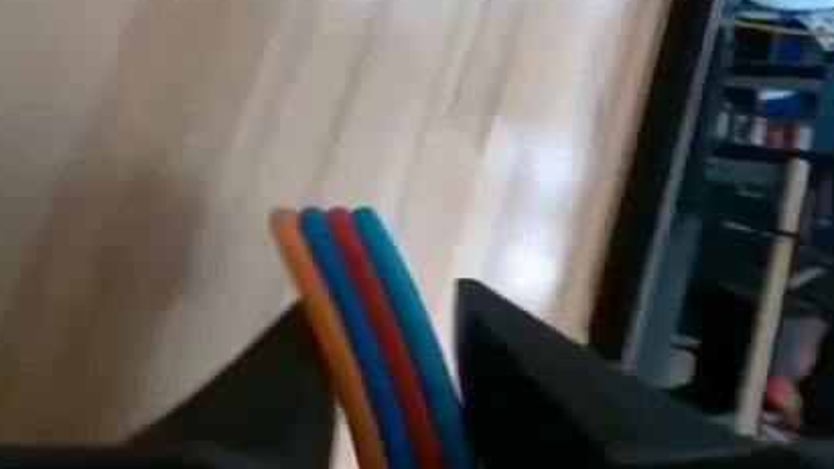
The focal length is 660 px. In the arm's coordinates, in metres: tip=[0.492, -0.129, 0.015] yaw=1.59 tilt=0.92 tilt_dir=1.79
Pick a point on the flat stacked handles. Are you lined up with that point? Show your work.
Flat stacked handles: pixel (366, 354)
Going straight down, the gripper lands at: (309, 279)
Error right in the image ~ -0.025 m (measured parallel to the ground, though from here the point appears right of the landing spot)
Error up in the image ~ 0.003 m
Image right, in the arm's axes = (cos(yaw), sin(yaw)) = (cos(1.59), sin(1.59)) = (-0.019, 1.000)
Image up, in the arm's axes = (-sin(yaw), cos(yaw)) = (-1.000, -0.019)
Move = error right * image right + error up * image up = -0.025 * (-0.019, 1.000) + 0.003 * (-1.000, -0.019) = (-0.003, -0.025) m
New position = tip + move = (0.492, -0.129) + (-0.003, -0.025) = (0.489, -0.154) m
Length of the move = sqrt((-0.003)**2 + (-0.025)**2) = 0.025 m
Lined up (within 0.02 m)? 0.025 >= 0.02, so no
